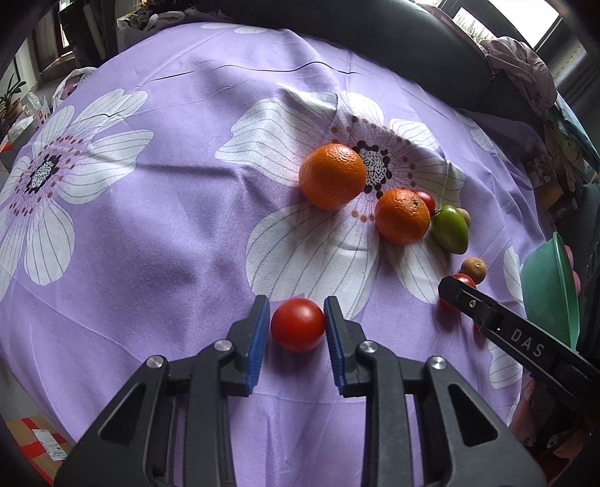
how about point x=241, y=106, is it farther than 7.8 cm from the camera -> yes
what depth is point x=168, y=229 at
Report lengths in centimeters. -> 10
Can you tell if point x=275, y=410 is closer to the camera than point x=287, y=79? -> yes
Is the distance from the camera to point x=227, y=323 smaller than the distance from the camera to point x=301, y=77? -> yes
